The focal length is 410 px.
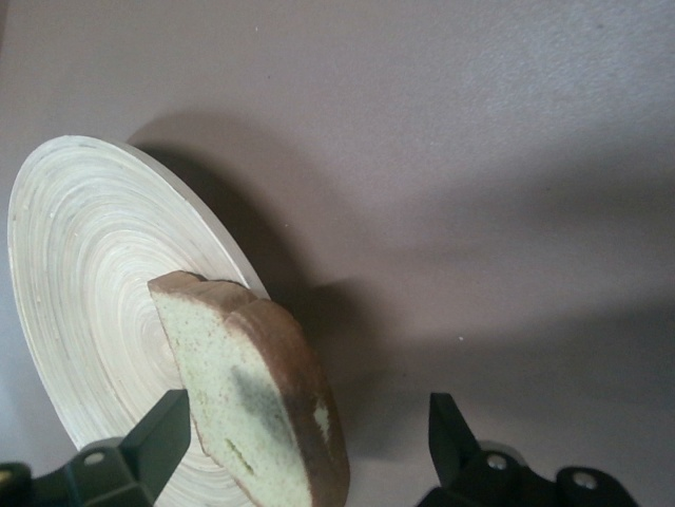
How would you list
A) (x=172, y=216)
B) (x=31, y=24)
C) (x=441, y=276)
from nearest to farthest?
(x=441, y=276)
(x=172, y=216)
(x=31, y=24)

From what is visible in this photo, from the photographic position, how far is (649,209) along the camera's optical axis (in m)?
0.128

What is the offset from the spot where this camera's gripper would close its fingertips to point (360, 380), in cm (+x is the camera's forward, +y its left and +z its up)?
(4.7, -2.1, -0.5)

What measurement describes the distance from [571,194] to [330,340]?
0.429ft

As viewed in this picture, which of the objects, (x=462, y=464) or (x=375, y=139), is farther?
(x=375, y=139)

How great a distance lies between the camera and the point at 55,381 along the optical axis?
344 mm

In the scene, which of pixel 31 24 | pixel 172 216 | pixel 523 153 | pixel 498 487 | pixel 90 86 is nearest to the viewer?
pixel 498 487

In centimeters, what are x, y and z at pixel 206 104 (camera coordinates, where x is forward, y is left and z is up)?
(22.2, 7.3, 8.2)

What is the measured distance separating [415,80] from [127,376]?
0.309 meters

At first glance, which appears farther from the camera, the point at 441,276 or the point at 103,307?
the point at 103,307

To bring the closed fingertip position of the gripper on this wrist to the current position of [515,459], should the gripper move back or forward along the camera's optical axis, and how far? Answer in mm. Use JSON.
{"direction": "back", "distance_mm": 59}

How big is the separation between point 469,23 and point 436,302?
107 millimetres

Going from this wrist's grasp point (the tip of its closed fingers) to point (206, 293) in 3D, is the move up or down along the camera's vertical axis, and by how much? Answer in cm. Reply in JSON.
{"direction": "up", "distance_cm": 4.2}

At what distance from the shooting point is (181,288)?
0.204 m

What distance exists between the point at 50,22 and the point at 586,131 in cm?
34.4

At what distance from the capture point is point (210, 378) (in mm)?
194

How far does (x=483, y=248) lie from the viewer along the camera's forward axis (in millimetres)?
159

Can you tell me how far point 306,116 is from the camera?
0.189 m

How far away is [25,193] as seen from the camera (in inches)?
10.76

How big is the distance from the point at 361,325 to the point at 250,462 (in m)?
0.082

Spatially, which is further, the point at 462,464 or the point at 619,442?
the point at 619,442

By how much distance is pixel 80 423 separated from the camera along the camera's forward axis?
345 mm

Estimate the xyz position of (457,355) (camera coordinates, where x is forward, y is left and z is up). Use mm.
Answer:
(177, -51, -44)

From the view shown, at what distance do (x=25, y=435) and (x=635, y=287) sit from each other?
2.390 ft

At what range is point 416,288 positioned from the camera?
180 millimetres

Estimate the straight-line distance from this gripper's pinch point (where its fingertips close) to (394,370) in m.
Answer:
0.050

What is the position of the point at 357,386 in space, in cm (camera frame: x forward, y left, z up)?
(21.3, -0.9, -6.8)
